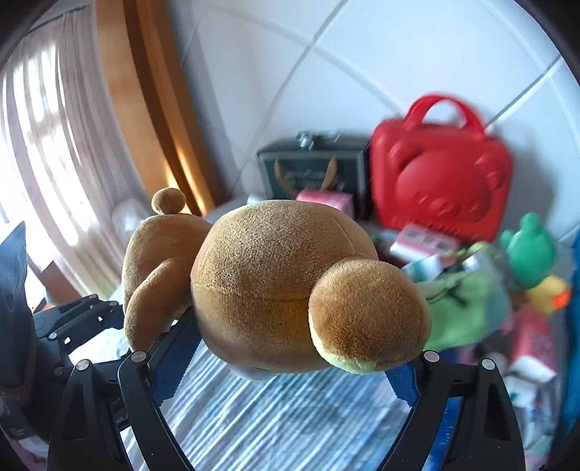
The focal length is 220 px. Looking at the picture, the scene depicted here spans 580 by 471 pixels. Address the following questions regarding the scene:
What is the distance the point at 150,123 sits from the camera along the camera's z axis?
21.97 inches

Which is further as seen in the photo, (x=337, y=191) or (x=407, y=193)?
(x=337, y=191)

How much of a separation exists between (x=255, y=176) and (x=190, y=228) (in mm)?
639

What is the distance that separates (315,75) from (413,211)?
390mm

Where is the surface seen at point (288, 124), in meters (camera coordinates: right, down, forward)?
(0.007, -0.337, 0.544)

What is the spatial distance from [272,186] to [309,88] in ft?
0.91

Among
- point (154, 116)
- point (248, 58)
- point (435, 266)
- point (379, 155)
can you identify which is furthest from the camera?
point (154, 116)

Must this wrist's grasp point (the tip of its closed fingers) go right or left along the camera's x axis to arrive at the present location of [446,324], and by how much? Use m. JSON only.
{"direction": "right", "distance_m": 0.171}

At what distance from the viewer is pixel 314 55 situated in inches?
15.13

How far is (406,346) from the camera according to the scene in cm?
5.5

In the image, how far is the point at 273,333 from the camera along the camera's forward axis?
0.242 feet

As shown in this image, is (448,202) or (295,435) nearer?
(295,435)

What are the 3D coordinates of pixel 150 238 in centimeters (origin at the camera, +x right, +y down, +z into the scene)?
(-7.5, -0.5, 10.8)

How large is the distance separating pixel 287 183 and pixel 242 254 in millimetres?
486

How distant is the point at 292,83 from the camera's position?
1.502 ft

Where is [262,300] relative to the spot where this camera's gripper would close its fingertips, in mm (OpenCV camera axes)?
(-9, -19, -55)

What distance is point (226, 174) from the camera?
0.77 metres

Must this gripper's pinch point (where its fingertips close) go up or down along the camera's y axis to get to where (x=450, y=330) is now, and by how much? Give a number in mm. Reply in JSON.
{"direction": "down", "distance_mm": 51}

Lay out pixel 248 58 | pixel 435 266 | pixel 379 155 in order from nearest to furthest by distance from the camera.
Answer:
pixel 435 266
pixel 379 155
pixel 248 58

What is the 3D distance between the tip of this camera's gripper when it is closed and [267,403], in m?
0.22

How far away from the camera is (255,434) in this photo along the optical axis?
218 mm

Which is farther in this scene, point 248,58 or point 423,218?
point 248,58

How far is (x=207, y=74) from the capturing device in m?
0.52

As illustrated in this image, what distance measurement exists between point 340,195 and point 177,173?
567 millimetres

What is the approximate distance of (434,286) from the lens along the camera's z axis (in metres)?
0.23

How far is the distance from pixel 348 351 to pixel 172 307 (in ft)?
0.27

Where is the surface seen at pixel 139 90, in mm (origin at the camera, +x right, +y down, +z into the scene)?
(-477, -517, 478)
